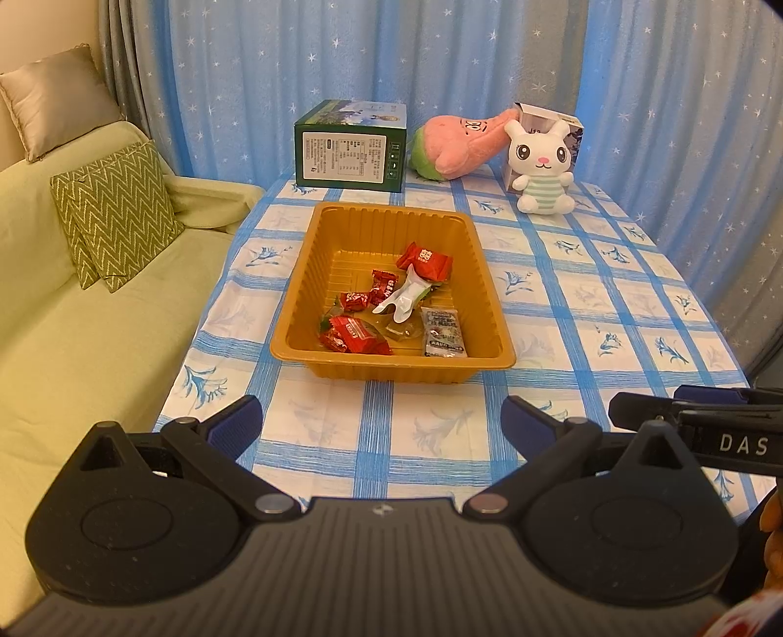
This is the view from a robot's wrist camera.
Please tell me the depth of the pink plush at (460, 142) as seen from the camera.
65.8 cm.
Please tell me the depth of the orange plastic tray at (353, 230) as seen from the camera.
50.3 cm.
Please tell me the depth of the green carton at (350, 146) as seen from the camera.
61.5 cm.
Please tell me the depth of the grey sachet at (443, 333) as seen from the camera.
37.6 cm.
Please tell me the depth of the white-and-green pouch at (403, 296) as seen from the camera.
41.8 cm.
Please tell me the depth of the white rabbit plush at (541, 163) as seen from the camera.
59.1 cm.
